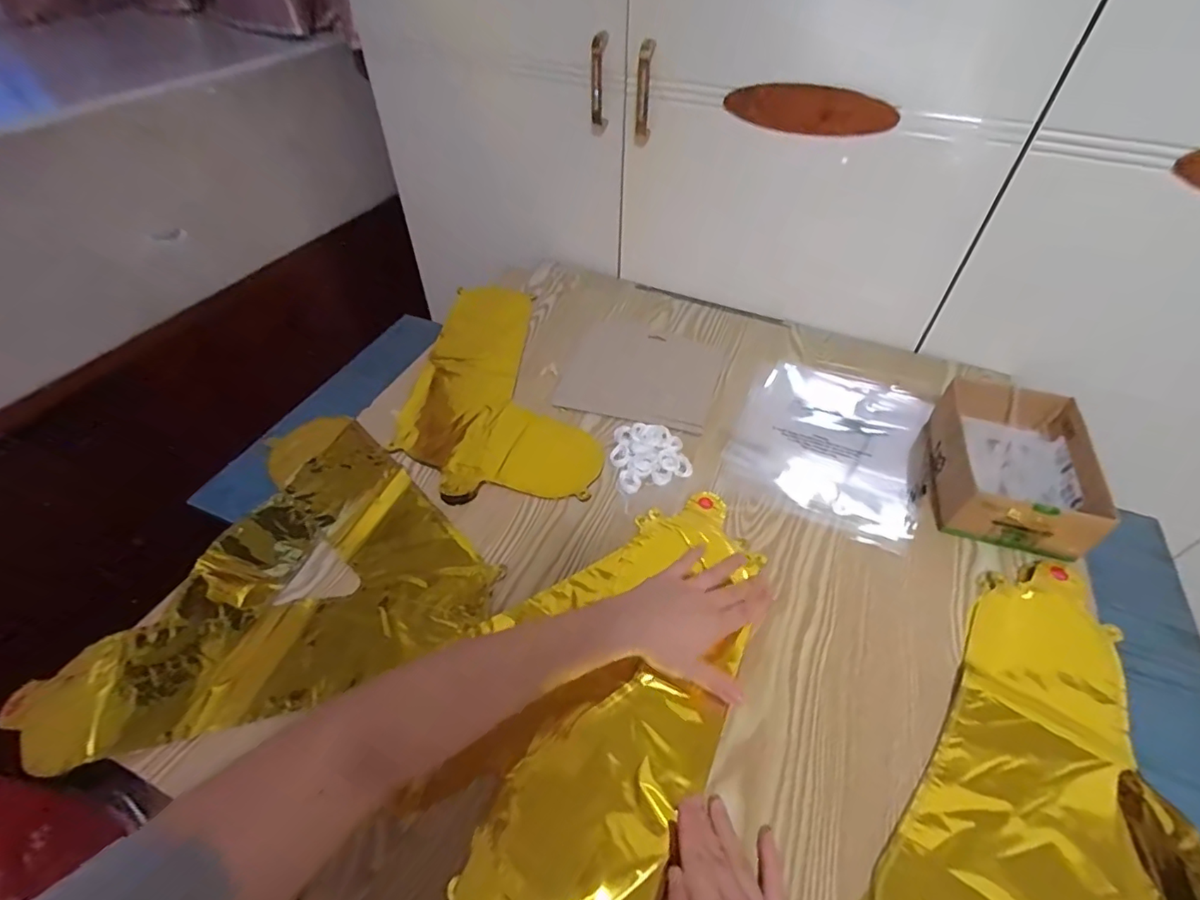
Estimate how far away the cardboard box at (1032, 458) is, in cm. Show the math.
Opposite edges: (927, 477), (1105, 477)
Physical size ≈ 19.1 cm
Size in pixels = 1105 − 927 = 178 px
Focal length ≈ 540 px
Distance from the camera = focal length × physical size ÷ size in pixels = 540 × 19.1 ÷ 178 = 57.9 cm
